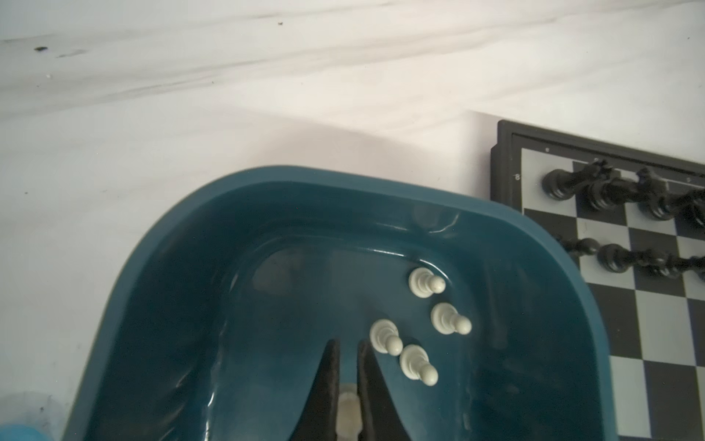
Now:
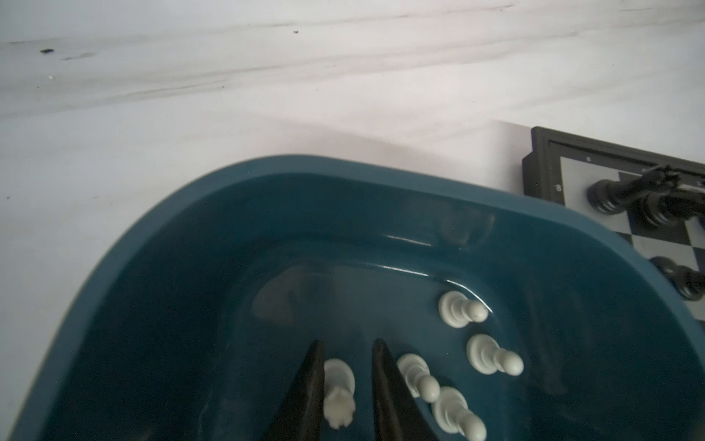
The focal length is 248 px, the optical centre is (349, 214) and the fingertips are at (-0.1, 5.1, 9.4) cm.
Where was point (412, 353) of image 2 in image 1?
[384, 319]
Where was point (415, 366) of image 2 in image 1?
[385, 329]
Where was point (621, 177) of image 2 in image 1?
[574, 166]
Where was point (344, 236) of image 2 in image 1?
[329, 224]
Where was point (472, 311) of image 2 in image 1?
[433, 285]
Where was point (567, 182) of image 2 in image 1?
[525, 171]
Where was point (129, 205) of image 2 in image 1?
[135, 198]
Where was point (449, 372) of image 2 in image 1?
[415, 333]
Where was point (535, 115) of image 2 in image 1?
[508, 104]
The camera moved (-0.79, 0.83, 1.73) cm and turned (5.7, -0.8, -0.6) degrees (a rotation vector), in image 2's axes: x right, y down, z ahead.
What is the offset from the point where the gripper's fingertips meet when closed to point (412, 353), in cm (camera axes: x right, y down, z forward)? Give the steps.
Match in image 1: (384, 319)
Lens distortion: small
With the camera's turn undone = (384, 319) rotated by (-5.7, 0.8, 0.6) degrees = (388, 350)
Parallax in x = 388 − 412 = -24 px
Pixels from centre = 388 − 349 = 39 px
Depth = (focal length × move right − pixels from centre × move ahead) ÷ parallax = (248 × (-0.79) − 39 × 1.73) ÷ (-24) = (-195.92 − 67.47) ÷ (-24) = -263.39 ÷ (-24) = 11.0 cm
Right of the camera ≈ 2.8 cm
Down from the camera ≈ 5.8 cm
From the fingertips = (right, down, depth) − fingertips = (2.8, 5.8, 11.0) − (-0.1, 5.1, 9.4) = (2.9, 0.7, 1.6) cm
Between the fingers? maybe
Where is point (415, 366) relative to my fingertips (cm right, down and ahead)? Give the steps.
Match in image 1: (385, 329)
Lens distortion: small
With the camera's turn undone = (385, 329) rotated by (-5.7, 0.8, 0.6) degrees = (389, 361)
Parallax in x = 389 − 415 = -26 px
Pixels from centre = 389 − 349 = 40 px
Depth = (focal length × move right − pixels from centre × move ahead) ÷ parallax = (248 × (-0.79) − 40 × 1.73) ÷ (-26) = (-195.92 − 69.2) ÷ (-26) = -265.12 ÷ (-26) = 10.2 cm
Right of the camera ≈ 2.7 cm
Down from the camera ≈ 5.9 cm
From the fingertips = (right, down, depth) − fingertips = (2.7, 5.9, 10.2) − (-0.1, 5.1, 9.4) = (2.8, 0.8, 0.8) cm
Between the fingers? maybe
